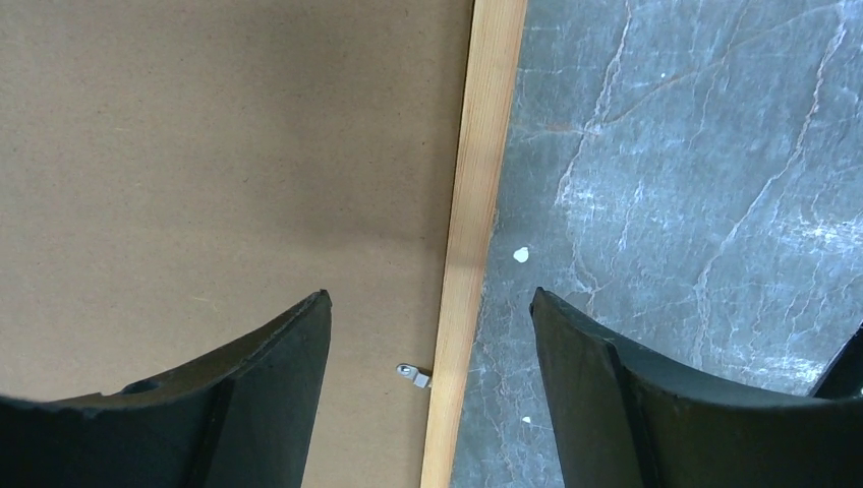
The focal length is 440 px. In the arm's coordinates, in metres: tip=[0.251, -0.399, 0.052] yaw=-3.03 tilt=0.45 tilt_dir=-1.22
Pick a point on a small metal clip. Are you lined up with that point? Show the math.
Small metal clip: at (408, 371)
Spot straight below the gripper: (443, 252)
Offset right in the picture ≈ -0.017 m
Offset up in the picture ≈ -0.070 m
Picture right, in the arm's axes = (cos(yaw), sin(yaw)) = (cos(-3.03), sin(-3.03)) = (-0.994, -0.111)
Picture up, in the arm's axes = (-sin(yaw), cos(yaw)) = (0.111, -0.994)
Move = offset right × picture right + offset up × picture up = -0.017 × (-0.994, -0.111) + (-0.070) × (0.111, -0.994) = (0.009, 0.071) m
Goal = tip + move = (0.251, -0.399) + (0.009, 0.071) = (0.260, -0.328) m
Length of the move = √(0.009² + 0.071²) = 0.072 m
Lined up (within 0.02 m)? 0.072 ≥ 0.02, so no
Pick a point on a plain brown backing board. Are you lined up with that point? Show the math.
Plain brown backing board: at (229, 131)
Spot straight below the gripper: (443, 252)
Offset right in the picture ≈ -0.083 m
Offset up in the picture ≈ 0.048 m
Picture right, in the arm's axes = (cos(yaw), sin(yaw)) = (cos(-3.03), sin(-3.03)) = (-0.994, -0.111)
Picture up, in the arm's axes = (-sin(yaw), cos(yaw)) = (0.111, -0.994)
Move = offset right × picture right + offset up × picture up = -0.083 × (-0.994, -0.111) + 0.048 × (0.111, -0.994) = (0.088, -0.038) m
Goal = tip + move = (0.251, -0.399) + (0.088, -0.038) = (0.339, -0.437) m
Length of the move = √(0.088² + (-0.038)²) = 0.096 m
Lined up (within 0.02 m)? 0.096 ≥ 0.02, so no
